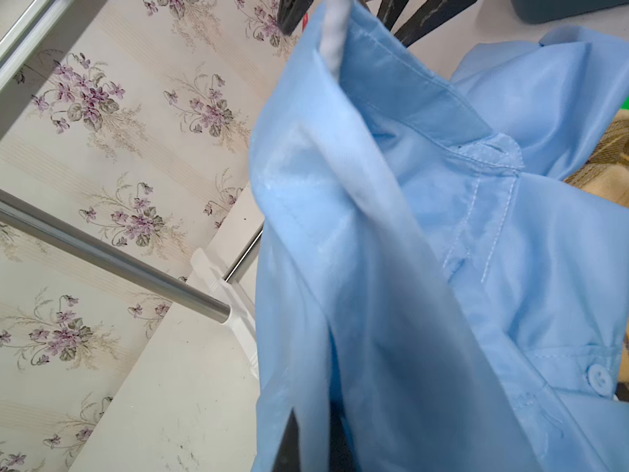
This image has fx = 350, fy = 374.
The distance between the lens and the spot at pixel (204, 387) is 19.6 inches.
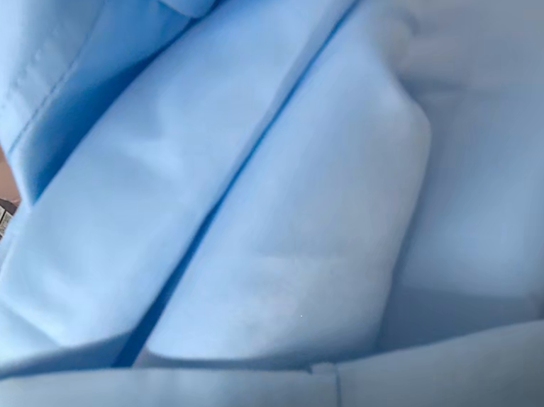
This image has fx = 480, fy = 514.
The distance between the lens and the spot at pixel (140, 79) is 4.5 inches.
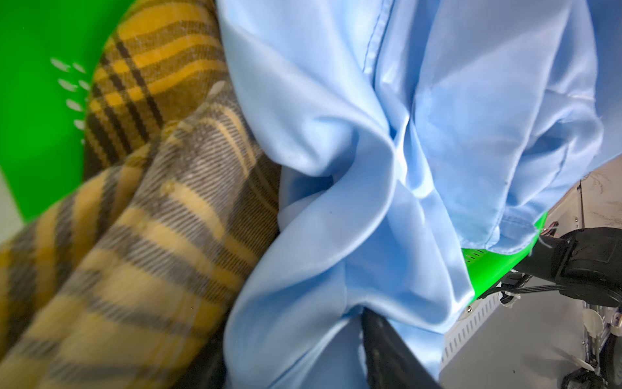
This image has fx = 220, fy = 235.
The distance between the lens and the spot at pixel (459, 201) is 5.1 inches.
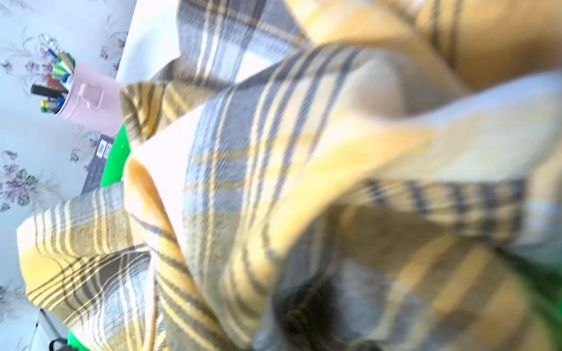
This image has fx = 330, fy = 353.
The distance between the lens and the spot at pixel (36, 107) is 23.0 inches.
